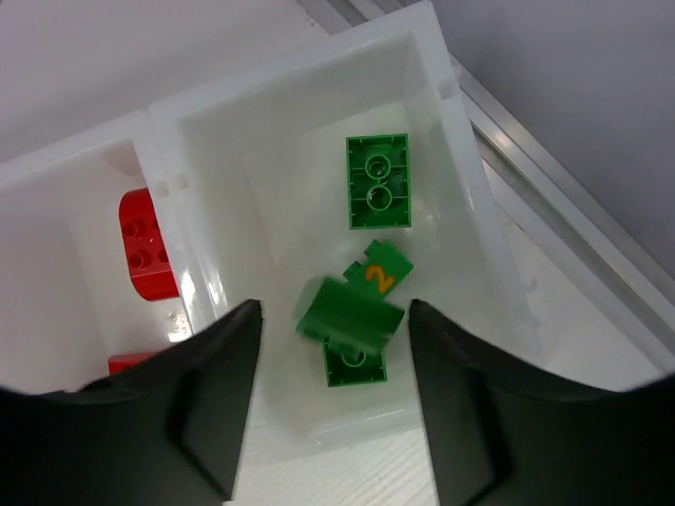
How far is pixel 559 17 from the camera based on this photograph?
0.168 metres

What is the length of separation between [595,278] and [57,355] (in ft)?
0.995

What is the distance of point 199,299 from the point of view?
0.169 m

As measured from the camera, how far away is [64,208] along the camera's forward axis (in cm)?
23.2

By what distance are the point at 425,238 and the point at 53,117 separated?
0.246 metres

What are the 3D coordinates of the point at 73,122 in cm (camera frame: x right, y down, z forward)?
(-16.6, -8.2, 26.1)

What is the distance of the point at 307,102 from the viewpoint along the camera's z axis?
0.192 meters

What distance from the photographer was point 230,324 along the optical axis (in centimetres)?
11.6

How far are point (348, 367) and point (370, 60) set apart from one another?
0.480 ft

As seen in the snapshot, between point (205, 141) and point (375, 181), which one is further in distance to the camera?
point (375, 181)

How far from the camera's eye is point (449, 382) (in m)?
0.094

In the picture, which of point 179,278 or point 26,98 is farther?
point 26,98

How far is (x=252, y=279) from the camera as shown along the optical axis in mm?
202

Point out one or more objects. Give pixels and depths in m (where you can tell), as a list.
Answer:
- red brick (146, 246): 0.211 m
- blurred green brick (348, 310)

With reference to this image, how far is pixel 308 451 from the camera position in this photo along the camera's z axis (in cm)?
20.0

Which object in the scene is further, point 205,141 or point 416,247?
point 416,247

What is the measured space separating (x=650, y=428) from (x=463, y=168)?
0.426 feet

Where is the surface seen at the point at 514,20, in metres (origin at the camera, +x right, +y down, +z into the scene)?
(0.084, -0.108, 0.191)
